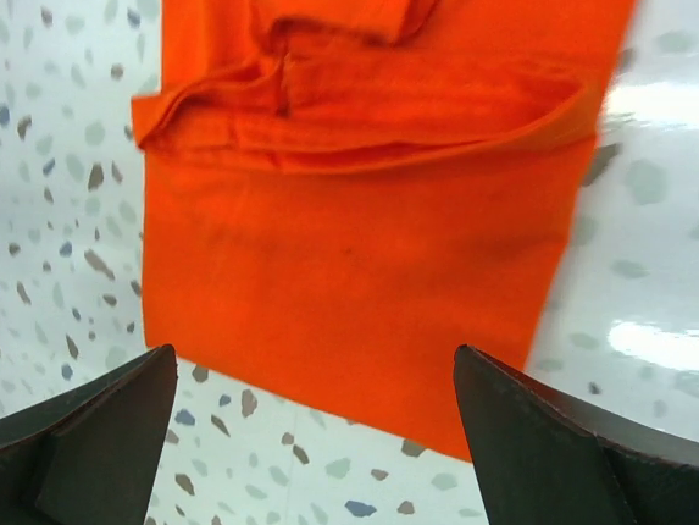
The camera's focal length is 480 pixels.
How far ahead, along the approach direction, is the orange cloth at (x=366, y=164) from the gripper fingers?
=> 9.2 cm
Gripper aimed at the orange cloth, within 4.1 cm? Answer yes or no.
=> yes
